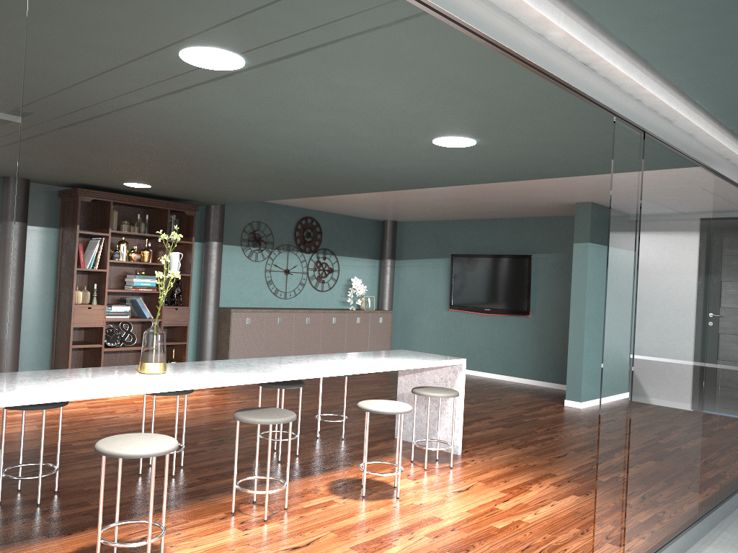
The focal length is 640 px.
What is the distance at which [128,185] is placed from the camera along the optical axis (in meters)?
6.09

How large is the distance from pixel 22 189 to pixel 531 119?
506 cm

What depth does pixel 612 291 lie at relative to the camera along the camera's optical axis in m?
2.41

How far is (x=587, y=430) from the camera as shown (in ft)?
18.8

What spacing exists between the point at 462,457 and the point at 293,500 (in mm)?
1537

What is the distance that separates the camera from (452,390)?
436 centimetres

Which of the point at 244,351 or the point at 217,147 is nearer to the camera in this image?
the point at 217,147

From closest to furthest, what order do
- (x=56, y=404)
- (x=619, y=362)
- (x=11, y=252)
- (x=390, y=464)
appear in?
1. (x=11, y=252)
2. (x=619, y=362)
3. (x=56, y=404)
4. (x=390, y=464)

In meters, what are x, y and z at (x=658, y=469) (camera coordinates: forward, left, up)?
(2.81, -1.27, -0.85)

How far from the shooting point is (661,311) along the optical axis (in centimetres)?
278

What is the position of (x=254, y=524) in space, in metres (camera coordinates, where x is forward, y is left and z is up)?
(3.12, 0.56, -1.21)

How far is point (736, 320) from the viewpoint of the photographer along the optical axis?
12.2ft

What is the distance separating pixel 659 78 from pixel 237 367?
98.5 inches

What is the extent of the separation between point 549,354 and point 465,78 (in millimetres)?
6348

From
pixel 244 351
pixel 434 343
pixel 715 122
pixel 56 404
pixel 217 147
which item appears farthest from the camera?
pixel 434 343

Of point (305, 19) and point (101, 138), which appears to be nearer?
point (305, 19)

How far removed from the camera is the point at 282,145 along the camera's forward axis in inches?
156

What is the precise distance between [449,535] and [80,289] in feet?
16.5

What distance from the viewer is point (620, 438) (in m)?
2.51

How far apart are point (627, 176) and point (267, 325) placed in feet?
20.0

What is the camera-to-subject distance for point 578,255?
6.95m

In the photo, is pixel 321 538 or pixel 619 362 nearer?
pixel 619 362

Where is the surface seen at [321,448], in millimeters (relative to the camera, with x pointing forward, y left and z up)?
(4624, 347, -1244)
